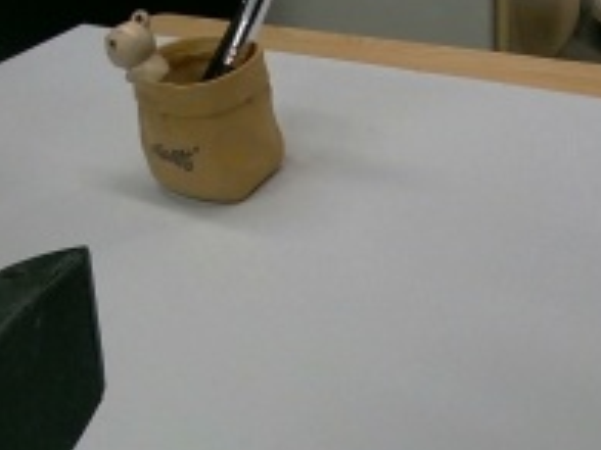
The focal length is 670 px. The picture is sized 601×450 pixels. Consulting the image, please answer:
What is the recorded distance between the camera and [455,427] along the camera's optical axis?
246mm

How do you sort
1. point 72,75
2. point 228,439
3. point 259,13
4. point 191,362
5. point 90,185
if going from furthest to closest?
point 72,75
point 90,185
point 259,13
point 191,362
point 228,439

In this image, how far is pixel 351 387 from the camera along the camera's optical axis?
0.270 meters

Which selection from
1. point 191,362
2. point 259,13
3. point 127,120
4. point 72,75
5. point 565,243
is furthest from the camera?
point 72,75

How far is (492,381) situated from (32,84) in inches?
19.94

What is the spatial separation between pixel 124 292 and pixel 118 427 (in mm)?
87

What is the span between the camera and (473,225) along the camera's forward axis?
0.343 m

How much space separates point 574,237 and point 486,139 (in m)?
0.108

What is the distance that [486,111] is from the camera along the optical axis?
0.437m

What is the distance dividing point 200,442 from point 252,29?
231 mm

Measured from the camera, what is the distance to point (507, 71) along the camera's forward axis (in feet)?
1.705

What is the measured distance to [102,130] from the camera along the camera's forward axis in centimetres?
50.7

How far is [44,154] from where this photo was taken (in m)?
0.490

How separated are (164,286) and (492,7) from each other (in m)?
1.384

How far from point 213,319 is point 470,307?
120 millimetres

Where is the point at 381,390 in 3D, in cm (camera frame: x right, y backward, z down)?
(3.3, -26.6, 6.7)

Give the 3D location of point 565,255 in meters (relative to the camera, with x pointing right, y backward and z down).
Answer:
(0.127, -0.311, 0.015)

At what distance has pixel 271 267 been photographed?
34.1 cm

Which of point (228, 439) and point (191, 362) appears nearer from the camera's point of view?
point (228, 439)

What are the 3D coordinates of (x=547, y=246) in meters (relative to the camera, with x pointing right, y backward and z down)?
(0.121, -0.319, 0.011)

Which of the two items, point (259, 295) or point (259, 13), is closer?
point (259, 295)

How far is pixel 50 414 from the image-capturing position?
0.078 meters
